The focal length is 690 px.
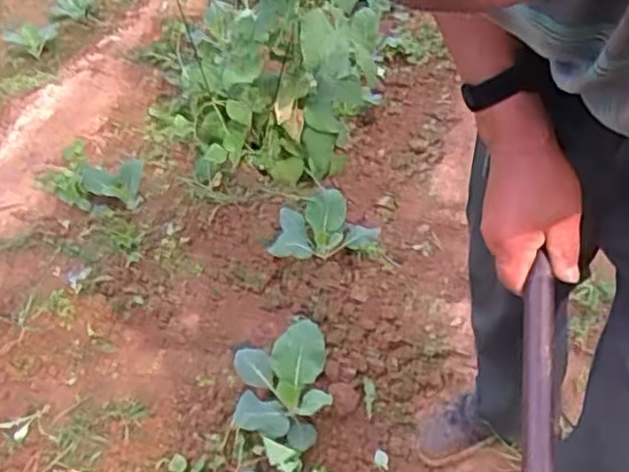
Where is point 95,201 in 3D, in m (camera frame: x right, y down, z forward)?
(-0.630, -0.099, 1.994)

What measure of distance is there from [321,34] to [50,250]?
0.896 metres

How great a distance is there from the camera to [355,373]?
149.4 cm

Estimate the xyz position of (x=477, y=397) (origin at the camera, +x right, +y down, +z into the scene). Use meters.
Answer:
(0.290, 0.287, 1.234)

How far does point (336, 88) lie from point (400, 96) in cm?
56.7

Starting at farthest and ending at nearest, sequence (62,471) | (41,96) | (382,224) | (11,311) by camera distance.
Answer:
(41,96), (382,224), (11,311), (62,471)

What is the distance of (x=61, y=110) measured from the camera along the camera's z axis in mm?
2414

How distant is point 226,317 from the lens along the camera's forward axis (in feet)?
5.375

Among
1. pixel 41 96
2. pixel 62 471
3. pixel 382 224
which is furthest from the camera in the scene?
pixel 41 96

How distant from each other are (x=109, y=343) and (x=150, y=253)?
321mm

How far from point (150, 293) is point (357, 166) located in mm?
775

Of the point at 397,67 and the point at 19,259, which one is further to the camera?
the point at 397,67

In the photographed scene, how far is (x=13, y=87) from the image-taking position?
2638 mm

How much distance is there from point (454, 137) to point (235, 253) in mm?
807

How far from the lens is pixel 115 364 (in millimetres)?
1535

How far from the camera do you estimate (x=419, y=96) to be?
2417 mm

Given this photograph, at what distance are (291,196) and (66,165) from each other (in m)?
0.706

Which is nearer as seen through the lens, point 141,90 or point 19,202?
point 19,202

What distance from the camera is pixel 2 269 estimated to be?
1741mm

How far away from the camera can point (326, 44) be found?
1666 mm

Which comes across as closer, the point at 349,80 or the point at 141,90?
the point at 349,80

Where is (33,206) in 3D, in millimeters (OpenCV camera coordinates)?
(-791, -82, 1954)

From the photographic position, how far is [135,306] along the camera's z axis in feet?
5.452
